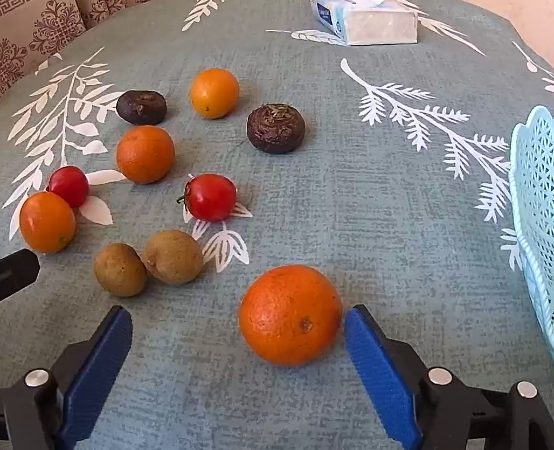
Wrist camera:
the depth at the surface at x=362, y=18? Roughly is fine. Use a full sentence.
The depth at the surface at x=362, y=18 is 29 centimeters.
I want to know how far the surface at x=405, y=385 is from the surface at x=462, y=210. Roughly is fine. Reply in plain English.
Straight-line distance, the surface at x=405, y=385 to the surface at x=462, y=210: 13 centimeters.
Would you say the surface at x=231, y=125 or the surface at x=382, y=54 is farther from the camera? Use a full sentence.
Between the surface at x=231, y=125 and the surface at x=382, y=54, the one lying at greater depth is the surface at x=382, y=54.
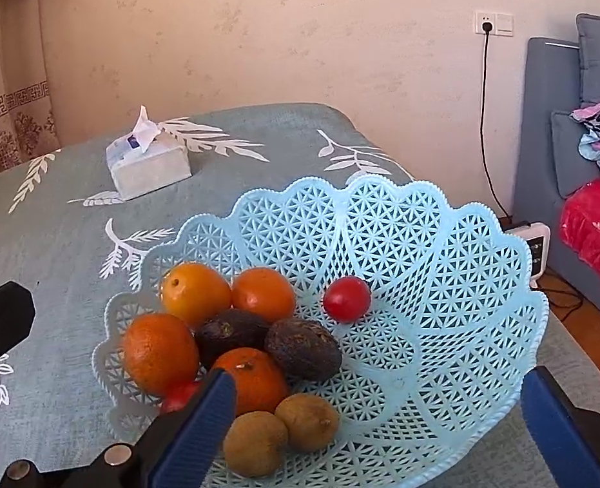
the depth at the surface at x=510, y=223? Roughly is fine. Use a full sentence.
The depth at the surface at x=510, y=223 is 156 centimeters.
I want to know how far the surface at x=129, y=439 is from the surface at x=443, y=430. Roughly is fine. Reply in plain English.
Straight-line distance, the surface at x=129, y=439 to the surface at x=443, y=430: 12 centimeters.
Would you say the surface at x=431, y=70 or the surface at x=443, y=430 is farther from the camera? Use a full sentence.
Between the surface at x=431, y=70 and the surface at x=443, y=430, the one lying at greater depth is the surface at x=431, y=70.
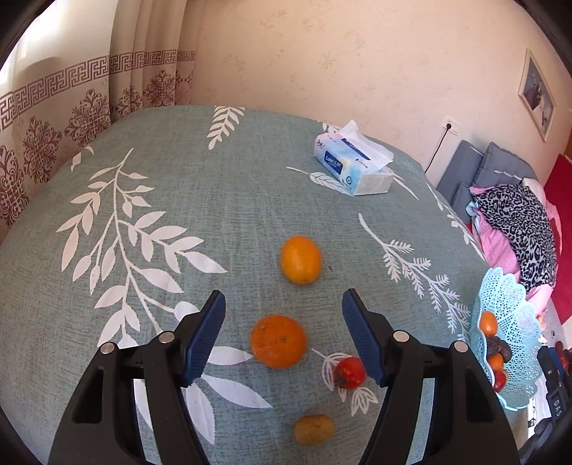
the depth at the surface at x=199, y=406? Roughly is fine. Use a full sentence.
The depth at the surface at x=199, y=406 is 11 centimeters.
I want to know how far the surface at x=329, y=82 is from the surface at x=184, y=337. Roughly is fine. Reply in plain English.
Straight-line distance, the surface at x=329, y=82 to the surface at x=184, y=337: 115 centimeters.
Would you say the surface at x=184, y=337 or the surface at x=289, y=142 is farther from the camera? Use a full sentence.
Between the surface at x=184, y=337 and the surface at x=289, y=142, the one lying at greater depth is the surface at x=289, y=142.
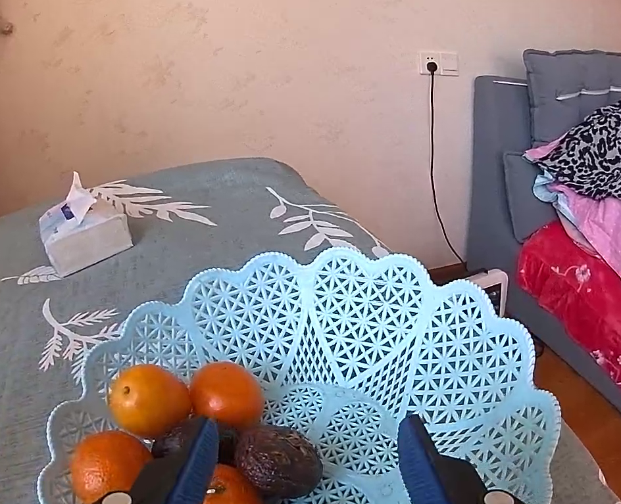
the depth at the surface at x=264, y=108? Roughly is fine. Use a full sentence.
The depth at the surface at x=264, y=108 is 120 centimeters.
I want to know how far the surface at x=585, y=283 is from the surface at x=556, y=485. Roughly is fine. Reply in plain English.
Straight-line distance, the surface at x=585, y=283 to the surface at x=556, y=485: 116 centimeters.
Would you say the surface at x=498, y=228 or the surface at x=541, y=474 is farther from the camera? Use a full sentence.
Between the surface at x=498, y=228 and the surface at x=541, y=474, the one lying at greater depth is the surface at x=498, y=228.
